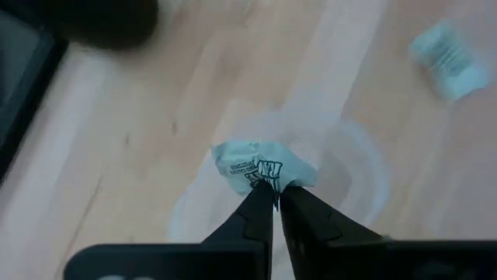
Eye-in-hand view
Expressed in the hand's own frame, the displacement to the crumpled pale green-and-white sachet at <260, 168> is 6 mm left, 10 mm up and 3 mm back.
